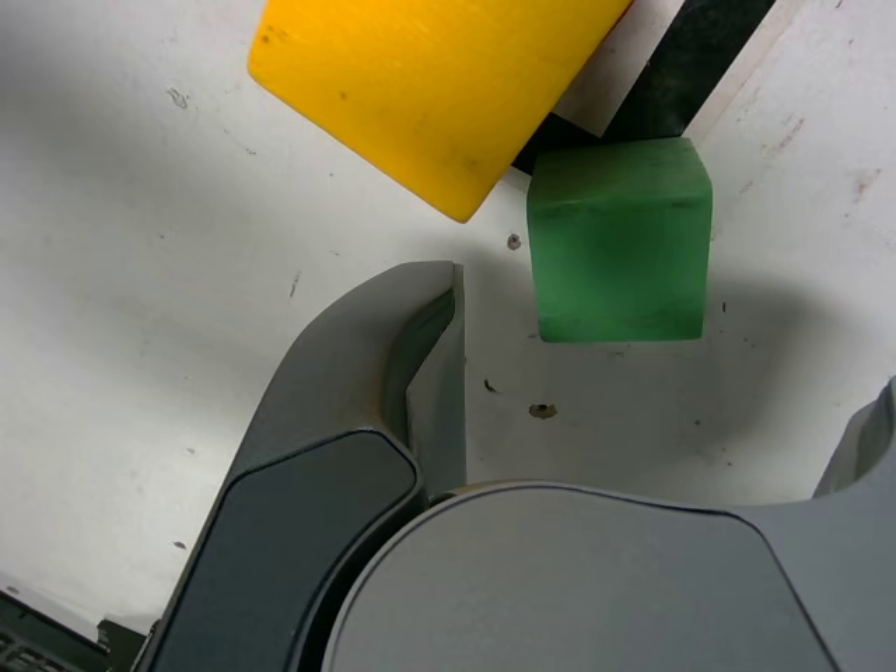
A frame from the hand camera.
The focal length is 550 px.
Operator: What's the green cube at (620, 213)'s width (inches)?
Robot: 1.5 in
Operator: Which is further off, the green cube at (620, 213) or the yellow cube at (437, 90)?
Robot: the green cube
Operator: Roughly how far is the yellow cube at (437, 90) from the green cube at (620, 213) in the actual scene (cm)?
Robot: 6.0 cm
